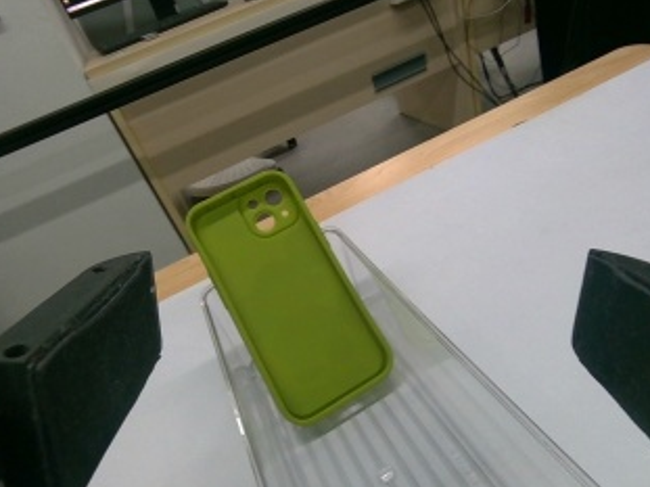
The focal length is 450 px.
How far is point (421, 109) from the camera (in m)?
1.972
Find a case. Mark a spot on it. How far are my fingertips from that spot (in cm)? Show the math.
Where the fingertips would meet: at (355, 271), depth ≈ 11.4 cm
Case: at (291, 306), depth ≈ 28.6 cm
Forward = object depth - fingertip depth = 28.6 - 11.4 = 17.2 cm
Right of the fingertips ≈ -2.6 cm
Down from the fingertips ≈ 3.3 cm
Distance = sqrt(forward^2 + right^2 + down^2) = sqrt(17.2^2 + (-2.6)^2 + 3.3^2) = 17.7 cm
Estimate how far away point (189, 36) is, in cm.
123.6
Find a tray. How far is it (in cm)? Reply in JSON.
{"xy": [458, 410], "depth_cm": 25.2}
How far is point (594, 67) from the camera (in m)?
0.595
